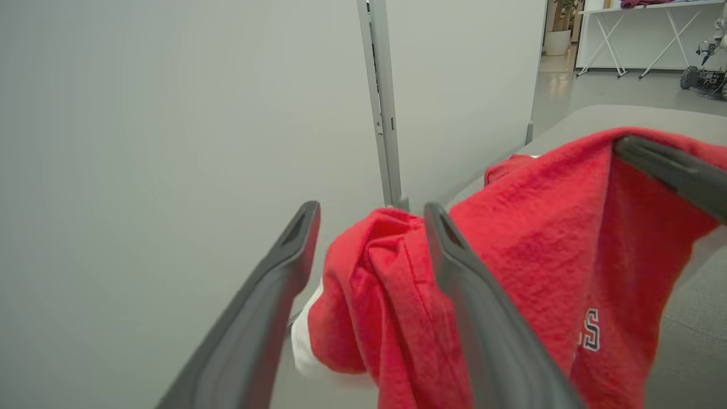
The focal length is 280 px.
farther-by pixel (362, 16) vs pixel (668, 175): 526 millimeters.
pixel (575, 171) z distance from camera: 128 millimeters.
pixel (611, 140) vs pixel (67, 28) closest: Pixel (611, 140).
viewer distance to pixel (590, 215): 121 millimeters.
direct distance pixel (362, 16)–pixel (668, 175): 679 millimeters.
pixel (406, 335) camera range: 118 millimeters.
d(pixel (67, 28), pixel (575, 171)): 578 millimeters.
